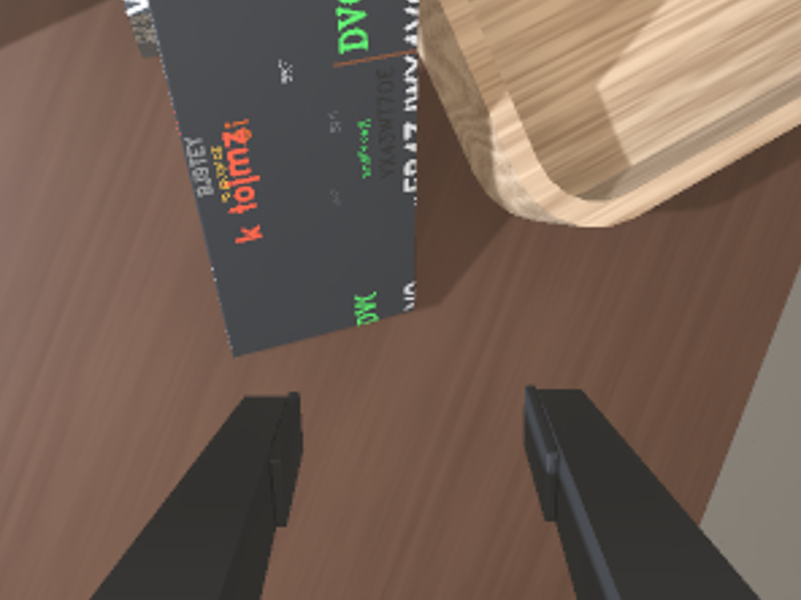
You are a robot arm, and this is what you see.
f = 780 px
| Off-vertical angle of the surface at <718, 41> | 90° |
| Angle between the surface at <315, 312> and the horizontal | 36° |
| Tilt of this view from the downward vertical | 18° |
